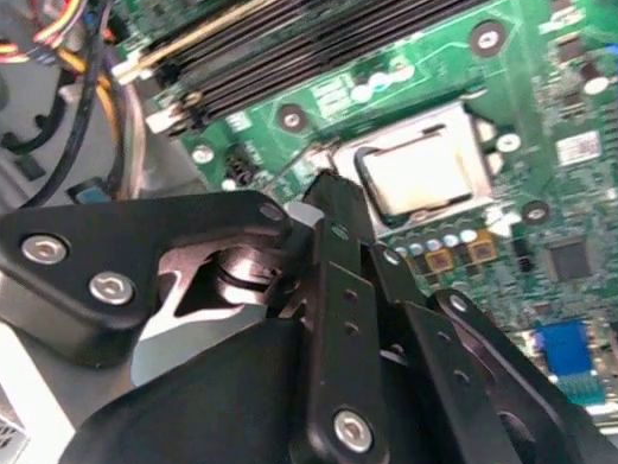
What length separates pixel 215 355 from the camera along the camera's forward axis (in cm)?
7.4

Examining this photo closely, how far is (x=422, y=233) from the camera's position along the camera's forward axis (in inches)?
8.17

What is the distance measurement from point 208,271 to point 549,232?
154 millimetres

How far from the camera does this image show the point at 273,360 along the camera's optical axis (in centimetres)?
7.8

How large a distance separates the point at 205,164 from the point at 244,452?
0.534 ft

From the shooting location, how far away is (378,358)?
0.081 m

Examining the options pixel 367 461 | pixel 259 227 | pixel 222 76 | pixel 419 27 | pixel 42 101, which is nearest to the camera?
pixel 367 461

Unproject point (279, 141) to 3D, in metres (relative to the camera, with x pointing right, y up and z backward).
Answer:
(-0.012, 0.038, -0.196)

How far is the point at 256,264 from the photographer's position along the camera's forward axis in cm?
11.2

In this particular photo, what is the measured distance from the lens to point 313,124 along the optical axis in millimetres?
188

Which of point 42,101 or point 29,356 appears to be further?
point 42,101

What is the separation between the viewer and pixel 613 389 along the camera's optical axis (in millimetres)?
217

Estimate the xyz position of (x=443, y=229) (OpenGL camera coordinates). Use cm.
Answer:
(5.8, 0.1, -20.5)

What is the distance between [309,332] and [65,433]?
0.040 meters

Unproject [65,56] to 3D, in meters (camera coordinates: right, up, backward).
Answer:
(-0.091, 0.066, -0.173)

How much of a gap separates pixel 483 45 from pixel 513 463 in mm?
135

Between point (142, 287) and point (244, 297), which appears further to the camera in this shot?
point (244, 297)

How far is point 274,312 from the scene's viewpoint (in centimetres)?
11.4

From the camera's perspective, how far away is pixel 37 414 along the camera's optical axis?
67 millimetres

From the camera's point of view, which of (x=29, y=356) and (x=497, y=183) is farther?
(x=497, y=183)

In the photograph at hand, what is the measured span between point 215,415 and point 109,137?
0.618 feet

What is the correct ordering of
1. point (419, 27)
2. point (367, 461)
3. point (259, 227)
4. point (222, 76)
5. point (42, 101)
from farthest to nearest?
point (42, 101) → point (222, 76) → point (419, 27) → point (259, 227) → point (367, 461)

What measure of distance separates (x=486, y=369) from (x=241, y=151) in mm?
131
